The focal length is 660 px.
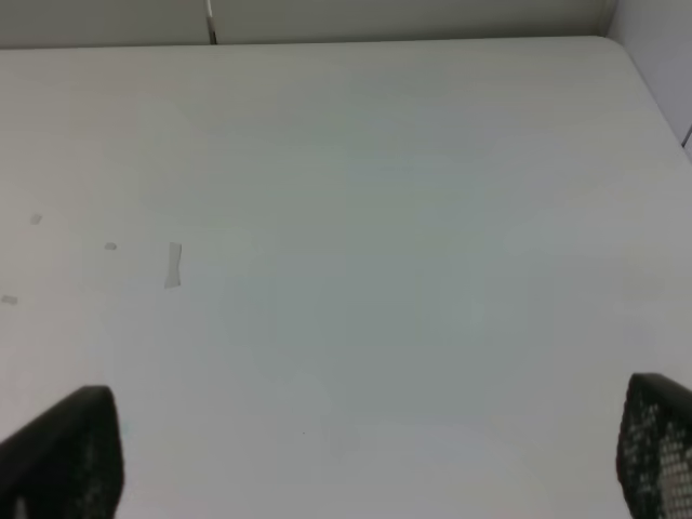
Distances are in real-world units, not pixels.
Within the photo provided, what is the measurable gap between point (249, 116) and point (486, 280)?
10.25 inches

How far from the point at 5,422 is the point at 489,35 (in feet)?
1.809

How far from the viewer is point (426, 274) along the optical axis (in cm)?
46.9

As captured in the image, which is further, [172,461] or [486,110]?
[486,110]

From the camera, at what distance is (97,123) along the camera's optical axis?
569 millimetres

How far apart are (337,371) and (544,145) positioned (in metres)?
0.283

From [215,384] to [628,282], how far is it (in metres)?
0.290

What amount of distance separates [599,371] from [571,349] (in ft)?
0.070

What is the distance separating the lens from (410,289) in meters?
0.460

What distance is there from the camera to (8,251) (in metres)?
0.472

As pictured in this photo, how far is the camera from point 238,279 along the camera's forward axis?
461mm

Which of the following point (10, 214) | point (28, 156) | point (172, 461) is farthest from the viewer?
point (28, 156)

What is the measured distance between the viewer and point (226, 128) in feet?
1.872

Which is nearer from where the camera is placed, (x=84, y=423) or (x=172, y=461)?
(x=84, y=423)

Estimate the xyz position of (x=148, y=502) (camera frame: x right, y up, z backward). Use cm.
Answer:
(-10.9, -13.2, -36.4)

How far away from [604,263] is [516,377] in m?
0.123

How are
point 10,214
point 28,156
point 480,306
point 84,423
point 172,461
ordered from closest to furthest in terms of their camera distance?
point 84,423 → point 172,461 → point 480,306 → point 10,214 → point 28,156

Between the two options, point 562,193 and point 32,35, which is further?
point 32,35

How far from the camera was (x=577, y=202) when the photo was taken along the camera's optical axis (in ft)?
1.698

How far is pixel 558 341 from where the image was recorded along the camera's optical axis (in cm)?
43.1

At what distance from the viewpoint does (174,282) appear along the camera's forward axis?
458 mm

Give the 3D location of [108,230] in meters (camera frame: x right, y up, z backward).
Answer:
(-0.177, 0.022, -0.488)

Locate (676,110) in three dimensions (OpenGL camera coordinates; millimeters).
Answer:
(283, 130, -575)
